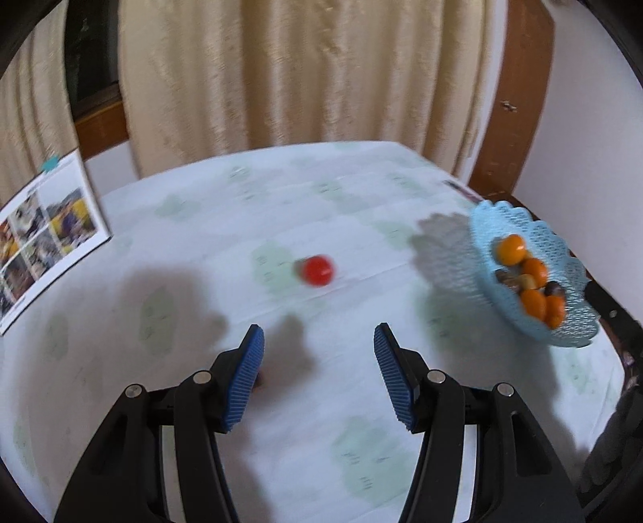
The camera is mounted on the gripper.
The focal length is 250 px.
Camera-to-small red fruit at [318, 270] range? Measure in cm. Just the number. 21.1
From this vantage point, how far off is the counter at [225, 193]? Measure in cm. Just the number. 32.0
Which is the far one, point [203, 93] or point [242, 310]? point [203, 93]
